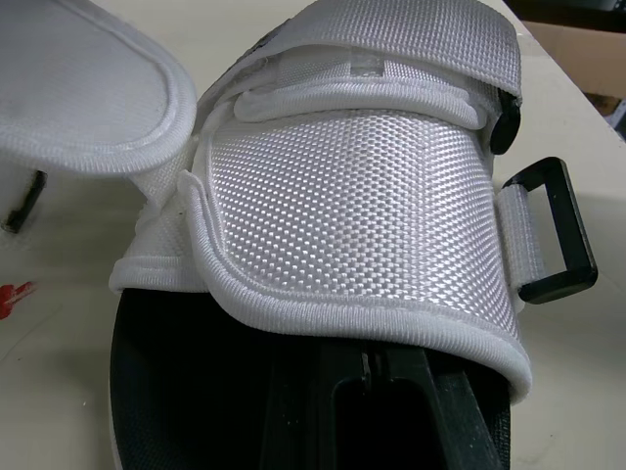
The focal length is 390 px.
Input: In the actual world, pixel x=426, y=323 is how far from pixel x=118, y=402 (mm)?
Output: 74 millimetres
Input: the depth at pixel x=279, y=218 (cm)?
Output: 7.2 centimetres
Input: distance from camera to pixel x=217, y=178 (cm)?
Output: 8.5 centimetres
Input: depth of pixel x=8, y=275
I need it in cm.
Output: 12.2 centimetres
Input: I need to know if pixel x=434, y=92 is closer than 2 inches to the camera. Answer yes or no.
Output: no
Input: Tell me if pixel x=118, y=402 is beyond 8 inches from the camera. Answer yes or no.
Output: no
